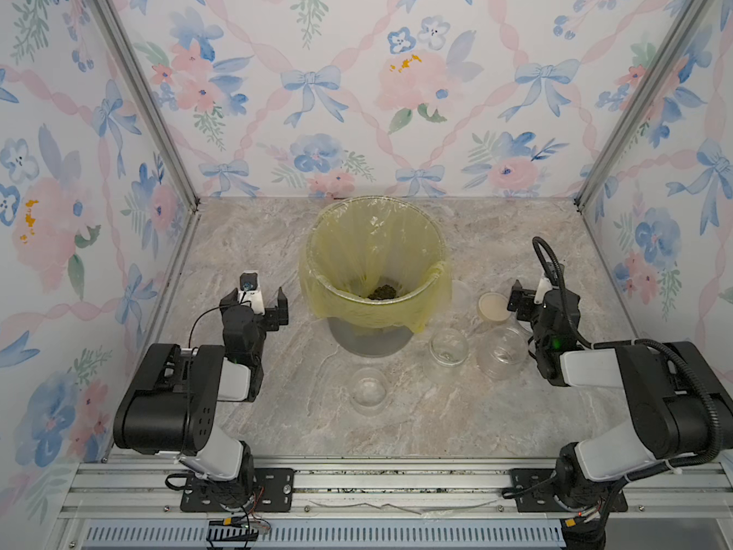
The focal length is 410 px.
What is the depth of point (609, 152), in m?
1.105
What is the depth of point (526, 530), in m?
0.724
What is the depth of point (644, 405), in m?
0.484
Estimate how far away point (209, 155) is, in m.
1.152
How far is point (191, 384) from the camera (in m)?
0.483
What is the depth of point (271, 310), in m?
0.838
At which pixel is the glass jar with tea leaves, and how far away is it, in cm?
(449, 347), 93.3 cm
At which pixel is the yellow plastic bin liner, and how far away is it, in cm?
(391, 252), 89.6 cm
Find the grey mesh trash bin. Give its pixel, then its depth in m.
(370, 341), 0.951 m
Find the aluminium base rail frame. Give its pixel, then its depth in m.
(285, 507), 0.740 m
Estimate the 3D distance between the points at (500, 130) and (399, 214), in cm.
44.7
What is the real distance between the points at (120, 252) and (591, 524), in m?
1.080
